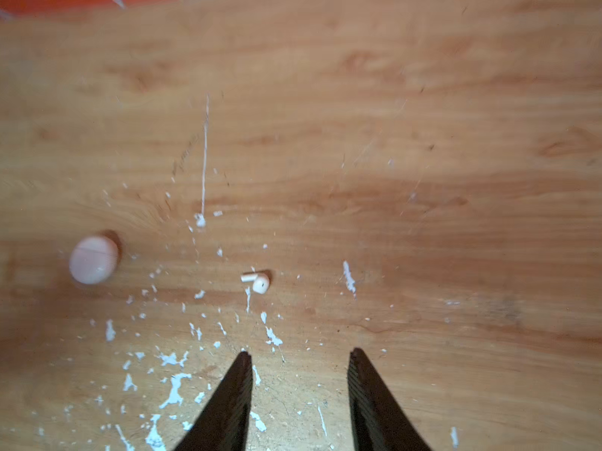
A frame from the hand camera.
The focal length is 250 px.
1. How much distance separates the camera from the point at 579,153?
25.5 cm
2. How much distance separates the camera from the point at 579,26?
29.7 cm
3. How much distance separates the camera from the point at 300,95?
32.7 cm
4. How much distance separates the camera from the point at 197,357?
25.1 cm
5. How much distance separates the camera from the point at 438,371?
21.9 cm
6. How much distance separates the camera from the point at 62,121?
37.7 cm
7. Say the depth of the point at 14,363.
27.7 cm
8. Between the point at 438,371 and the point at 300,95, what's the distance?
31.9 cm
